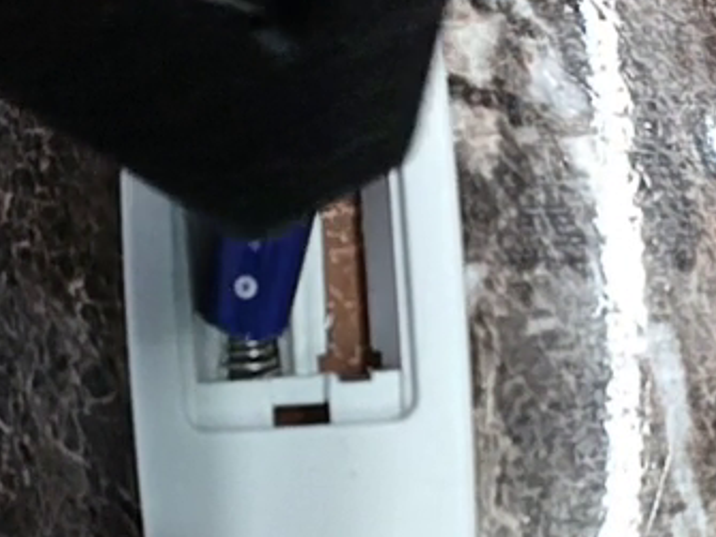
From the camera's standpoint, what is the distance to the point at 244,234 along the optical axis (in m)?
0.05

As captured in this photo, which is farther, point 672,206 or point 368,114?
point 672,206

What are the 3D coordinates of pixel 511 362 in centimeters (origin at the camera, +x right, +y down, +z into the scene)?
(2.0, 1.2, 9.3)

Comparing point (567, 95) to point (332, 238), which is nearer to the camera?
point (332, 238)

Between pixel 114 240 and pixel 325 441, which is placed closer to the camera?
pixel 325 441

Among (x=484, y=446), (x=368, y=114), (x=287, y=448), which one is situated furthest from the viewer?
(x=484, y=446)

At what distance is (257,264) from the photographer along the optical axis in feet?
0.24

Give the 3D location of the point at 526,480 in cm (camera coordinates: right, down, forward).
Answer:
(2.2, 2.7, 9.2)

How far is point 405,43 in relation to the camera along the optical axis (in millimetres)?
45

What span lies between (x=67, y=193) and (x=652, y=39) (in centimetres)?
8.5

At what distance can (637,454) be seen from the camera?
0.301ft

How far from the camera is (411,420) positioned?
7.3 cm

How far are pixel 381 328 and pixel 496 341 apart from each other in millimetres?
24

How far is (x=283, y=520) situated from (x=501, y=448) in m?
0.03

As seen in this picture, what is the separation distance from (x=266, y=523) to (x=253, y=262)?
0.03 meters

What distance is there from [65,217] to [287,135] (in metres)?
0.06

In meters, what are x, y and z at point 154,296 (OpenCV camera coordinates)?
(-0.021, 0.003, 0.074)

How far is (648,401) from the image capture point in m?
0.09

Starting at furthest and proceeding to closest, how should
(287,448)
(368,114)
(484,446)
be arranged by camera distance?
(484,446) > (287,448) > (368,114)

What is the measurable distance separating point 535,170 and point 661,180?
18mm

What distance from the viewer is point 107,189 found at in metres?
0.10

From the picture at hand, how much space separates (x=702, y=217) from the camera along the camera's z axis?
9.4 cm

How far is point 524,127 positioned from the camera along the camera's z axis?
0.314 ft
